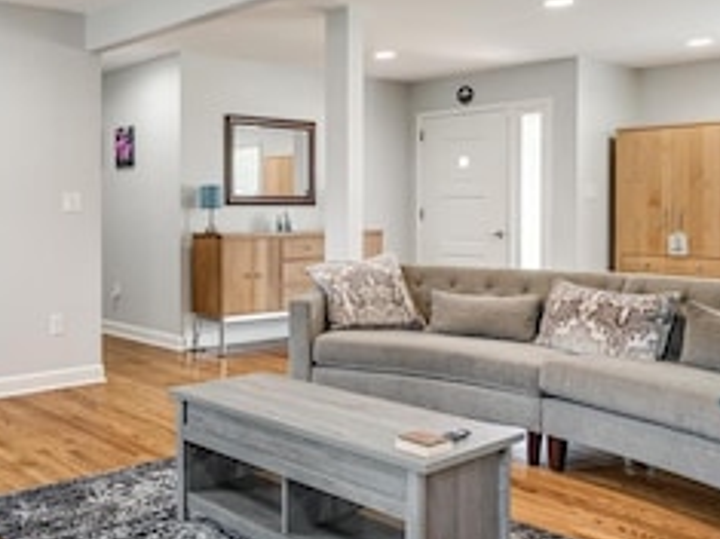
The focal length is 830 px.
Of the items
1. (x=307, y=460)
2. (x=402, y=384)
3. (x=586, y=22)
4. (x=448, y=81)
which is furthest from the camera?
(x=448, y=81)

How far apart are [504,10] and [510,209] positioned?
8.42 ft

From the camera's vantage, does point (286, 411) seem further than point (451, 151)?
No

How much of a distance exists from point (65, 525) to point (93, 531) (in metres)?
0.12

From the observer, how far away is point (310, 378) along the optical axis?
14.8 feet

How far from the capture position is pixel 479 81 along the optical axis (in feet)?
26.0

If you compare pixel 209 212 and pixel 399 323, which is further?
pixel 209 212

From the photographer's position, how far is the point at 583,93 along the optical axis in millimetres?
7354

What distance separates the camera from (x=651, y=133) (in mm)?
7396

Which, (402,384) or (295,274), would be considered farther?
(295,274)

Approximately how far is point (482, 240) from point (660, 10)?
2772 millimetres

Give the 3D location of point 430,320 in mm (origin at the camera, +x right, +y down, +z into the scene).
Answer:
(318, 262, 4727)

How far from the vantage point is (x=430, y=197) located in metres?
8.41

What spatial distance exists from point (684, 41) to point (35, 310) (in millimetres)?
5050

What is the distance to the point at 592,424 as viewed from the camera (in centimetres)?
375

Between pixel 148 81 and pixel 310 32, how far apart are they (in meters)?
1.55

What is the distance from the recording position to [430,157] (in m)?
8.40

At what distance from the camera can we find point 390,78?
8151 mm

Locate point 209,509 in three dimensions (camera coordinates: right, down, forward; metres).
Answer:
(-0.54, 0.83, 2.88)

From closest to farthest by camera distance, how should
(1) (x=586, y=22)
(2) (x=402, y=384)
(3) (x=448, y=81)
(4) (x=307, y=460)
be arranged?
(4) (x=307, y=460) → (2) (x=402, y=384) → (1) (x=586, y=22) → (3) (x=448, y=81)

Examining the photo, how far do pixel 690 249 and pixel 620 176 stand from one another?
0.83 metres

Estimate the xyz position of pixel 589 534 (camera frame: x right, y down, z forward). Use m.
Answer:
(0.73, 0.90, 3.20)

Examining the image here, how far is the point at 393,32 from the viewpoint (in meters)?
5.97
